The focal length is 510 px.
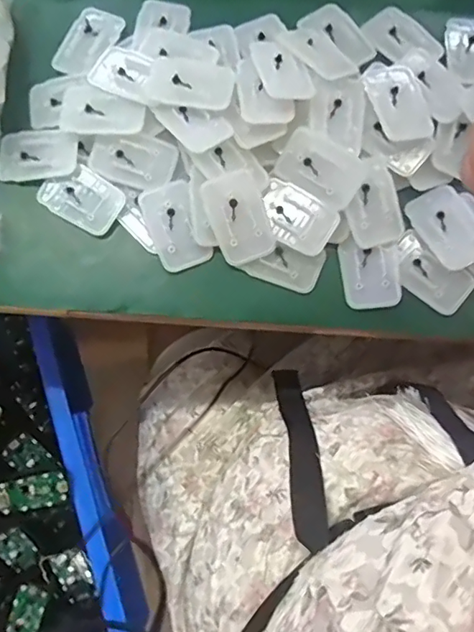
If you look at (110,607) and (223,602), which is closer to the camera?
(223,602)

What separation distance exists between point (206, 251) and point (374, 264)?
5.30 inches

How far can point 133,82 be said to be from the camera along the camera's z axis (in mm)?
417

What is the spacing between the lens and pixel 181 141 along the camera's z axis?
41.2 centimetres

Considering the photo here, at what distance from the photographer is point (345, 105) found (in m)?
0.417

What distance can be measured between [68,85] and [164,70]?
0.275ft

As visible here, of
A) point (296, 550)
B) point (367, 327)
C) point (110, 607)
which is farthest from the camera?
point (110, 607)

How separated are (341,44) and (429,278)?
0.714ft

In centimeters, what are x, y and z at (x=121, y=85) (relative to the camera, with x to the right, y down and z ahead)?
(-9.4, -18.8, 41.9)

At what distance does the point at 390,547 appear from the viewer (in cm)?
23.9

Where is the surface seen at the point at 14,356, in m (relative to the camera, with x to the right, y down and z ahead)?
(-0.223, 0.041, 0.512)

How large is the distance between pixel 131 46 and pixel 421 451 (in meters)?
0.399

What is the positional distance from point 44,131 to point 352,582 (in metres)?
0.400

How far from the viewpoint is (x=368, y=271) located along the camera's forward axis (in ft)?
1.343

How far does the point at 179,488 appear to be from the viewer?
0.490m

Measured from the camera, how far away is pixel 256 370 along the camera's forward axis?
52.8 centimetres

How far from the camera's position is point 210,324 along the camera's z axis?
420 mm

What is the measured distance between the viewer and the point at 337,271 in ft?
1.360

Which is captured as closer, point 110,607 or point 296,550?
point 296,550

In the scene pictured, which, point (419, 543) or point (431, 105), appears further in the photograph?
point (431, 105)

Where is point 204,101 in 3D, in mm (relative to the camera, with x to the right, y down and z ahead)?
(-26, -173, 414)

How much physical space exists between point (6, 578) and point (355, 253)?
1.436 ft

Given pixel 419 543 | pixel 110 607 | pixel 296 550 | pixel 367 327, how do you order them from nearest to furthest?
1. pixel 419 543
2. pixel 296 550
3. pixel 367 327
4. pixel 110 607
